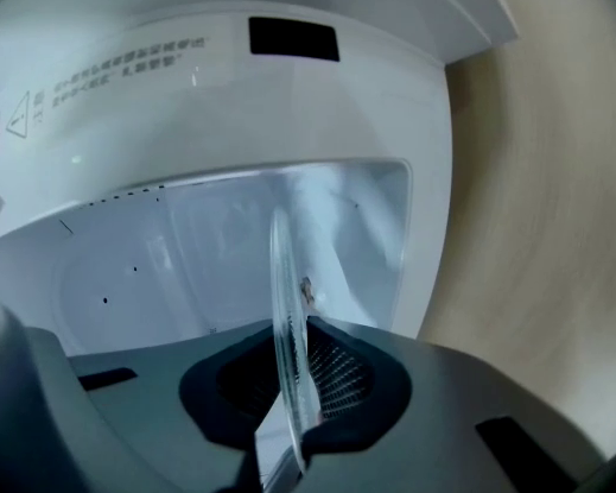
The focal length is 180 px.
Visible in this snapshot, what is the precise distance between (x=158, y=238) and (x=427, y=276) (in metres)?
0.30

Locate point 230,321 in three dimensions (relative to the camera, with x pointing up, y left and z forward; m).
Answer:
(-0.151, 0.151, 0.328)

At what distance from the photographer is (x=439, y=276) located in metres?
0.10

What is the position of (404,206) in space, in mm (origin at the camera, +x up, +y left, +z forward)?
(15, -37, 63)

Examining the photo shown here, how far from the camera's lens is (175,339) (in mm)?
221

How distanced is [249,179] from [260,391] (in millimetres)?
253

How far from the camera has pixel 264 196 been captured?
26.6cm

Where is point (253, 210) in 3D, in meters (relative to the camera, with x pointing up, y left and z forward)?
(0.056, 0.086, 0.270)

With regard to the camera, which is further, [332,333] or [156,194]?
[156,194]

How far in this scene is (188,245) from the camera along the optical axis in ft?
0.84

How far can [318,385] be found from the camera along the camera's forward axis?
98 mm

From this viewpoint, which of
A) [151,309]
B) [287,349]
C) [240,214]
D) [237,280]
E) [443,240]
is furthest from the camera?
[237,280]

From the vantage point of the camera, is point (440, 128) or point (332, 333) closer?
point (440, 128)

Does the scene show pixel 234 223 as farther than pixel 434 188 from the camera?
Yes

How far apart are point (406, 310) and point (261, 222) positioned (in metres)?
0.24

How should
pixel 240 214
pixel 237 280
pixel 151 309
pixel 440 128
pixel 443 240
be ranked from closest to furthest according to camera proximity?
pixel 440 128 → pixel 443 240 → pixel 151 309 → pixel 240 214 → pixel 237 280

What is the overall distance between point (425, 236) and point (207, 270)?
30.9 cm

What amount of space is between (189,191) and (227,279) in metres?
0.16

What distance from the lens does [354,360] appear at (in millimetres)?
72

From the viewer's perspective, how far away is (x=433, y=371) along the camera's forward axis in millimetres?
53

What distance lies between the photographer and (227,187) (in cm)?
24.4

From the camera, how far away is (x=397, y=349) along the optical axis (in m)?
0.07

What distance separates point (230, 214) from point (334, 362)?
248 mm
